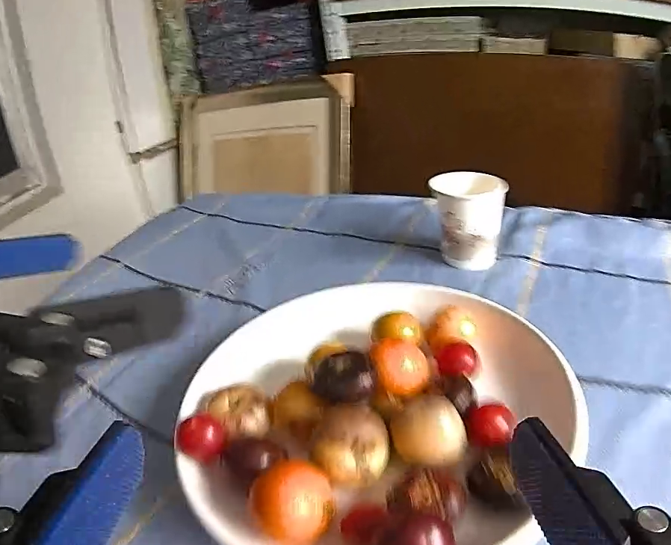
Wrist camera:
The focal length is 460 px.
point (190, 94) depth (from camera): 1595mm
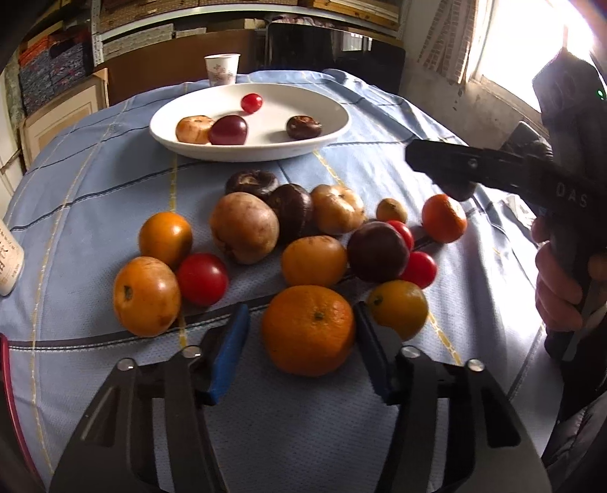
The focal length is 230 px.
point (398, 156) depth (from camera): 278mm
